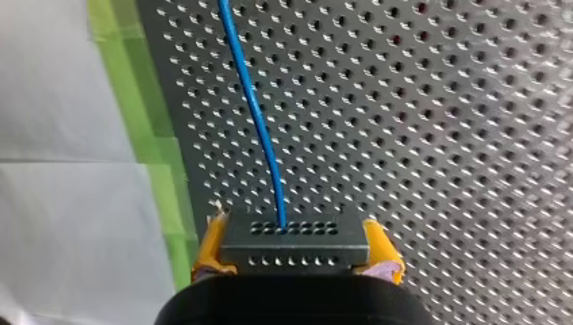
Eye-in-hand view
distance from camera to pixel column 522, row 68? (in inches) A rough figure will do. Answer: Its depth is about 12in.
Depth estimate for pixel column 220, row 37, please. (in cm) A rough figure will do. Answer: Its depth is about 35cm.
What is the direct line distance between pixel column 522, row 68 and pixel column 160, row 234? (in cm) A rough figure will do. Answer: 38cm
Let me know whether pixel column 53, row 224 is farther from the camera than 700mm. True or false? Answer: False
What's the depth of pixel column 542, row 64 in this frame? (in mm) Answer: Roughly 300mm from the viewpoint.
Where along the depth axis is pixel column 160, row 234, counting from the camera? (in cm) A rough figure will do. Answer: 45cm or so.
